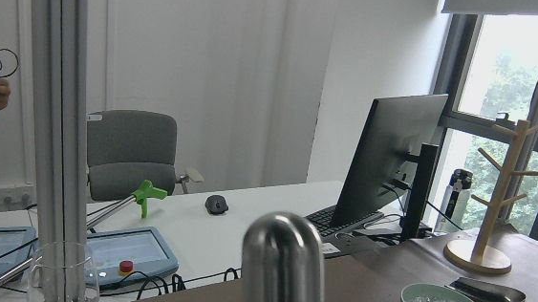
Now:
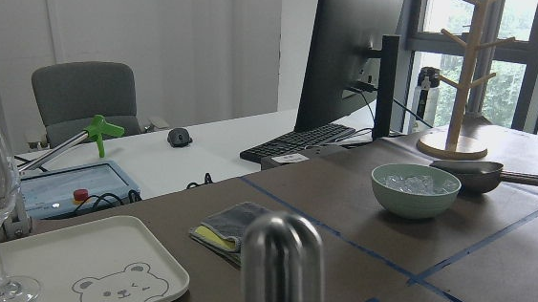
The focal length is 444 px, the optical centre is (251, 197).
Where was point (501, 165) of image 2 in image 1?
[524, 295]
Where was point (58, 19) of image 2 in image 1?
[113, 67]
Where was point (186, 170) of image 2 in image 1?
[223, 244]
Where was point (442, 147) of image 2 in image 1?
[468, 258]
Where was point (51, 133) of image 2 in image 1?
[93, 174]
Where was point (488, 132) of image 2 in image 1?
[514, 243]
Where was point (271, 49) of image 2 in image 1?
[309, 115]
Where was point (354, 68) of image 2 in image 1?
[391, 168]
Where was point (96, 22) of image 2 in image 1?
[148, 72]
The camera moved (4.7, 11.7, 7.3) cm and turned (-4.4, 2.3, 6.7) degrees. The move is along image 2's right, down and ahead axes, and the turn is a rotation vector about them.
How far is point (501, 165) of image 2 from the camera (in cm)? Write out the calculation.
Same point in image 1: (524, 295)
Lens distortion: small
With the camera's turn undone = (524, 295) rotated by (4.4, -2.3, -6.7) degrees = (504, 228)
Shift in y = 228 - 165 = 63 px
Pixels from centre = 228 - 197 = 31 px
Depth = (focal length · move down - pixels from centre · move ahead) / shift = (444 · 11.7 - 31 · 7.3) / 63 = (5194.8 - 226.3) / 63 = 4968.5 / 63 = 78.9 cm
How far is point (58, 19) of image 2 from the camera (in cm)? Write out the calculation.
Same point in image 1: (113, 67)
Lens distortion: small
With the camera's turn undone = (113, 67) rotated by (4.4, -2.3, -6.7) degrees = (73, 46)
Shift in y = 46 - 19 = 27 px
Pixels from centre = 46 - 197 = -151 px
Depth = (focal length · move down - pixels from centre · move ahead) / shift = (444 · 11.7 - (-151) · 7.3) / 27 = (5194.8 - (-1102.3)) / 27 = 6297.1 / 27 = 233.2 cm
